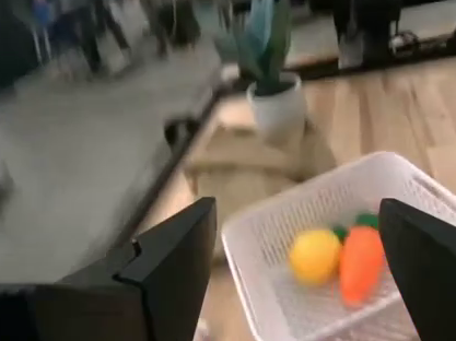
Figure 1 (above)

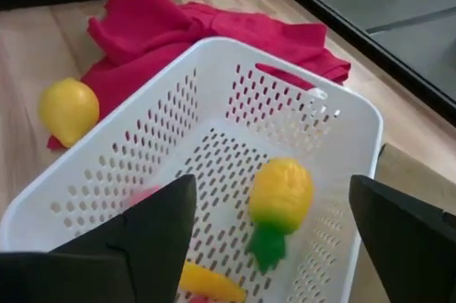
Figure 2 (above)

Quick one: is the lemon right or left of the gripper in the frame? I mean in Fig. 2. Left
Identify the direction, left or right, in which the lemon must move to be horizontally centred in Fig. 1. Left
